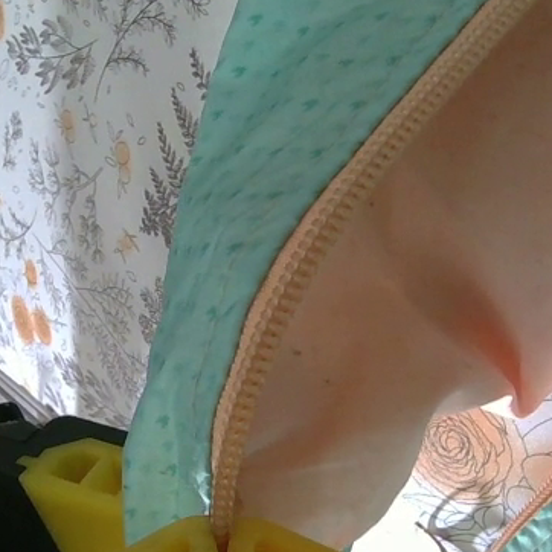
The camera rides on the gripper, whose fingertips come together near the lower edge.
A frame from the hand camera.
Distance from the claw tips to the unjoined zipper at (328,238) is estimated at 52 millimetres.
